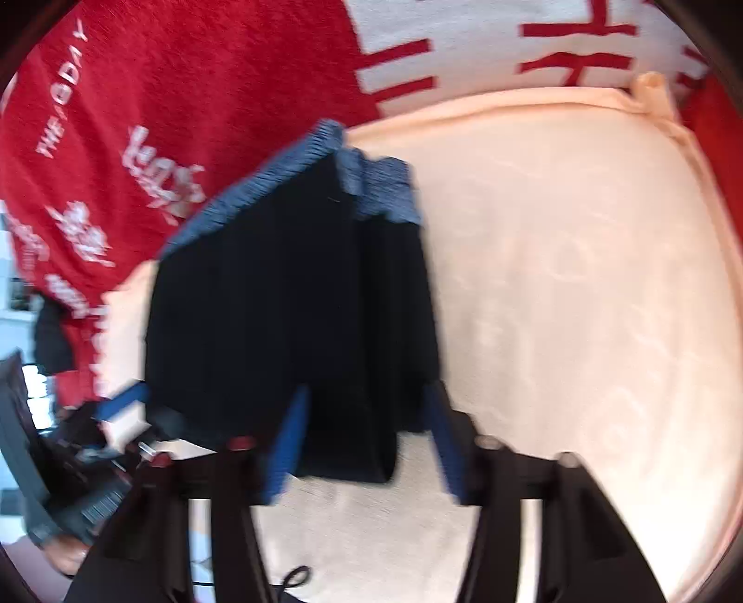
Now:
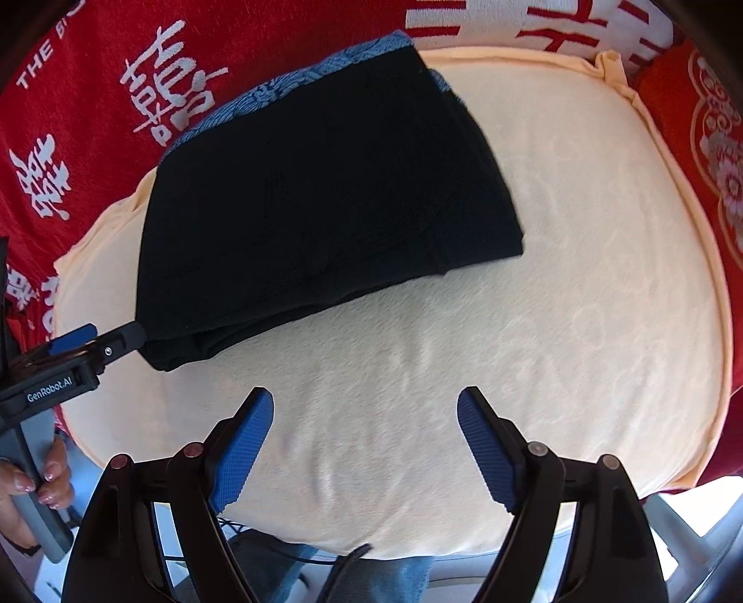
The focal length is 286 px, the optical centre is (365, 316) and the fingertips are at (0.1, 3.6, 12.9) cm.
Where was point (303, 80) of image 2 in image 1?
[242, 203]
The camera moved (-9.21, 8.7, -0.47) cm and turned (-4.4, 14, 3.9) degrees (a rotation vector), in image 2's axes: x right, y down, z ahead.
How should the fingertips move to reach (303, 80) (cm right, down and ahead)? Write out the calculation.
In image 1: (242, 203)
Lens distortion: significant, but it mostly cancels in the depth
With the camera's turn undone = (242, 203) rotated by (4.4, -14, -3.9) degrees = (130, 169)
Shift in x = 130 - 303 = -173 px
Pixels from centre = 130 - 365 = -235 px
Depth = (focal length * move right - pixels from centre * move ahead) / shift = (286 * (-9.21) - (-235) * (-0.47)) / (-173) = (-2634.06 - 110.45) / (-173) = -2744.51 / (-173) = 15.9 cm
Right of the camera: about -4.7 cm
Down from the camera: about -18.1 cm
From the fingertips = (right, down, depth) - fingertips = (-4.7, -18.1, 15.9) - (0.1, 3.6, 12.9) = (-4.8, -21.7, 3.0) cm
Between the fingers? no
